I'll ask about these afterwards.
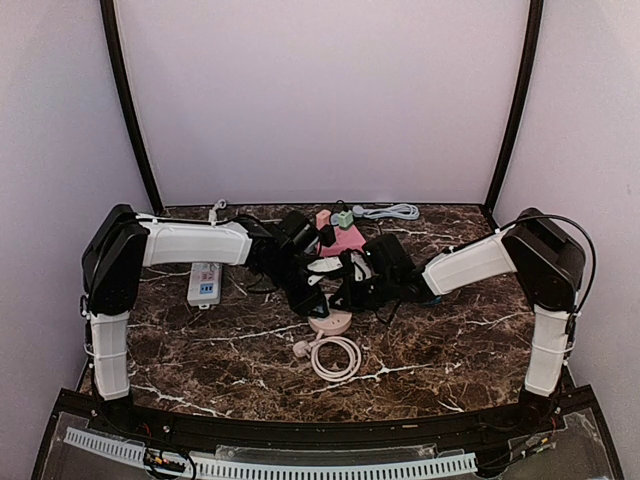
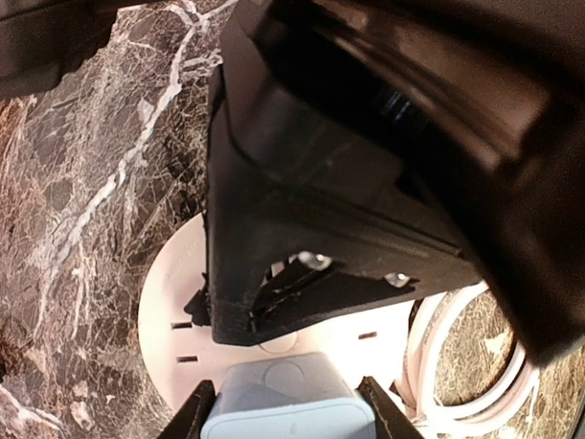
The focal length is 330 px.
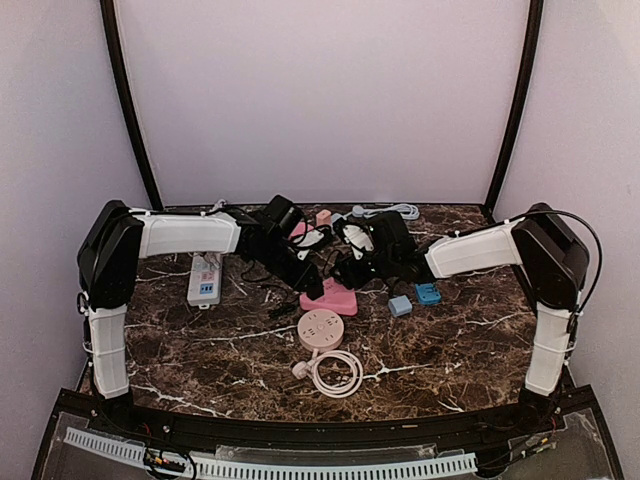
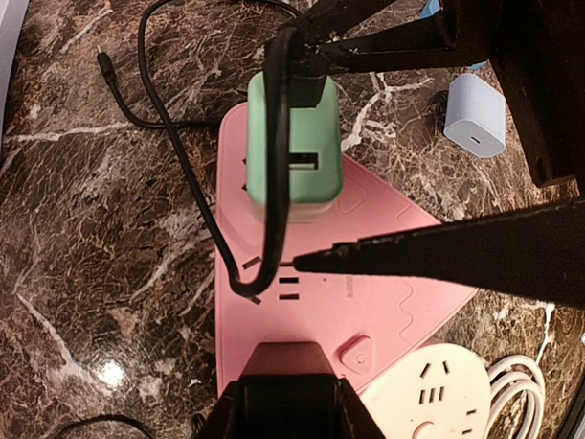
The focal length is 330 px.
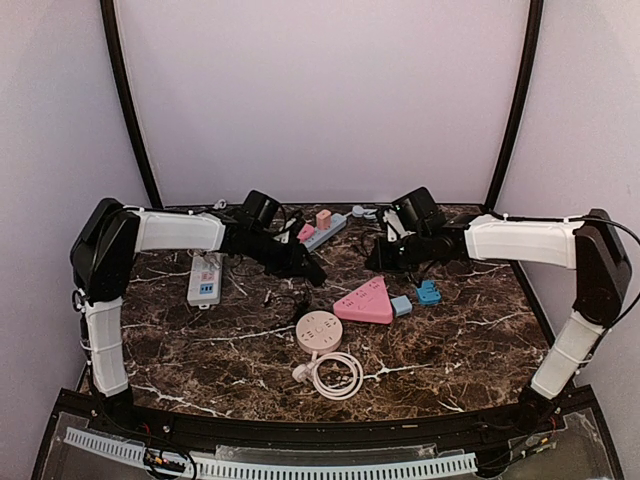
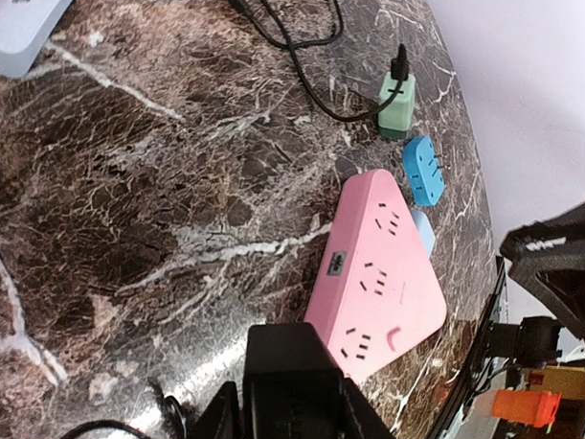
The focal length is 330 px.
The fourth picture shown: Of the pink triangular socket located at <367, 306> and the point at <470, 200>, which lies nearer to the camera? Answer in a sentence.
Of the pink triangular socket located at <367, 306> and the point at <470, 200>, the camera is closer to the pink triangular socket located at <367, 306>.
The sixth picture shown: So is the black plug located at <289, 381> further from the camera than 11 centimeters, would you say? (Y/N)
N
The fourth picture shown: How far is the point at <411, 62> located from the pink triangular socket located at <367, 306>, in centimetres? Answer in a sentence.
The distance from the point at <411, 62> to the pink triangular socket located at <367, 306> is 9 centimeters.
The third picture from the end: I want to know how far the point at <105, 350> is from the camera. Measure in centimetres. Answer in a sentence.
From where the picture was taken, the point at <105, 350> is about 13 centimeters away.
